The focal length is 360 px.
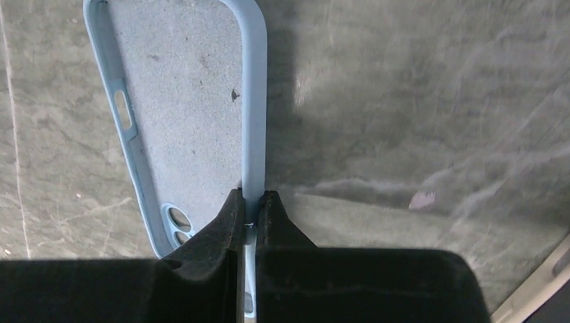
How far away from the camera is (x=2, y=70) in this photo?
0.181 meters

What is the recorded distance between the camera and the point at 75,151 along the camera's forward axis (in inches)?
7.79

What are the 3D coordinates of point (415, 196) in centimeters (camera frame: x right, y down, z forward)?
(4.9, 1.3, 13.7)

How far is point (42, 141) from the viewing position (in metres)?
0.204

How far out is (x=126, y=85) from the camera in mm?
152

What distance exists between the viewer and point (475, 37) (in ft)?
0.331

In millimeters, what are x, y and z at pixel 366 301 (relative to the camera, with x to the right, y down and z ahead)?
(7, 12, 32)

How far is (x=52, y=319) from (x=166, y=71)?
124 mm

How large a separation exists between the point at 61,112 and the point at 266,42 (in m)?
0.133

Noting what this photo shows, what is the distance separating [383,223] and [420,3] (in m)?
0.085

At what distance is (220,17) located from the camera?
0.118 m

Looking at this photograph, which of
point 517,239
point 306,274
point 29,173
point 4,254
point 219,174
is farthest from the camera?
point 4,254

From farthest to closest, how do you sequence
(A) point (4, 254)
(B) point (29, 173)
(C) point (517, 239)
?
(A) point (4, 254) > (B) point (29, 173) > (C) point (517, 239)

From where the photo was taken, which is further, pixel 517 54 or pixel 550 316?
pixel 550 316

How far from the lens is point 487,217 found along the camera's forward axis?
5.16 inches

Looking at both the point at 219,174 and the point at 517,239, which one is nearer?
the point at 517,239

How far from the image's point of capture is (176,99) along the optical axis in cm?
14.5

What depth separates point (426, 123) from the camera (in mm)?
120

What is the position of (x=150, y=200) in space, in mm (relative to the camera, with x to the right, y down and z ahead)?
(-71, 20, 186)

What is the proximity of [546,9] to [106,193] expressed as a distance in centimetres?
21.8

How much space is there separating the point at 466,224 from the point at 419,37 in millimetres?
73

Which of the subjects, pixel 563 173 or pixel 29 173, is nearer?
pixel 563 173

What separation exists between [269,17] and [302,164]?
0.192ft
